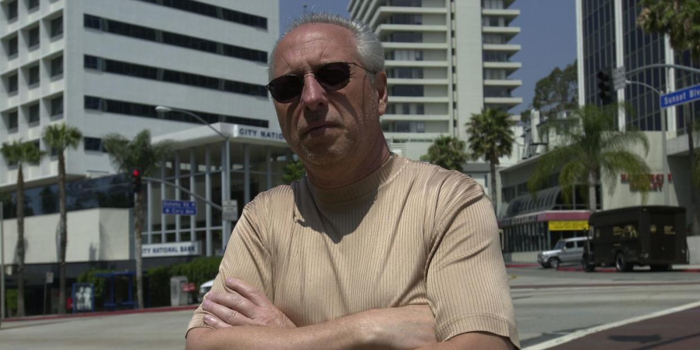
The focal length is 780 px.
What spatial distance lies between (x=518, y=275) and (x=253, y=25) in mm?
39139

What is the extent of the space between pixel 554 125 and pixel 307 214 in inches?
1872

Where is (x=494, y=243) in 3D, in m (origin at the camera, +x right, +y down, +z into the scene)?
(0.37, 0.18, 2.03)

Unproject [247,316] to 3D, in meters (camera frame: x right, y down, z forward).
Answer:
(-0.29, 0.40, 2.22)

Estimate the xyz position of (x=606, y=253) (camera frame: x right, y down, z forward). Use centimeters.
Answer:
(1210, 372, 3700)

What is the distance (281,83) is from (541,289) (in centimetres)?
2548

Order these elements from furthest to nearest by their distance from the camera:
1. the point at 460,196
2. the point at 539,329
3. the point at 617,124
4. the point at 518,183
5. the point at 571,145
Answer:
the point at 518,183 → the point at 617,124 → the point at 571,145 → the point at 539,329 → the point at 460,196

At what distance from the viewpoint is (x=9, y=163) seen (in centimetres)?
5484

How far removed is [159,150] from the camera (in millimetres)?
47344

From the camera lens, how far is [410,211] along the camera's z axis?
2.12m

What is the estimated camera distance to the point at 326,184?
88.8 inches

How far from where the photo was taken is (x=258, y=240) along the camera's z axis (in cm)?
233

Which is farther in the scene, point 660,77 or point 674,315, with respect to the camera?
point 660,77

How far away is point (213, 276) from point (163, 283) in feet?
26.1

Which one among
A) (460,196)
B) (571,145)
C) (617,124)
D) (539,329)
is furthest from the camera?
(617,124)

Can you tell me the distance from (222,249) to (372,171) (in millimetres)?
46760

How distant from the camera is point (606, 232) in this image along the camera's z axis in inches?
1442

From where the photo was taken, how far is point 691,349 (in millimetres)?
9820

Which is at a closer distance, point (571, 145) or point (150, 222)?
point (571, 145)

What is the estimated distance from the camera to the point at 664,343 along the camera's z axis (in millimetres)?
10359

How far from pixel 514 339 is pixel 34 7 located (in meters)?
67.4

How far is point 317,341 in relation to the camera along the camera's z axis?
6.60ft

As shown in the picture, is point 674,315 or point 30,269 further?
point 30,269
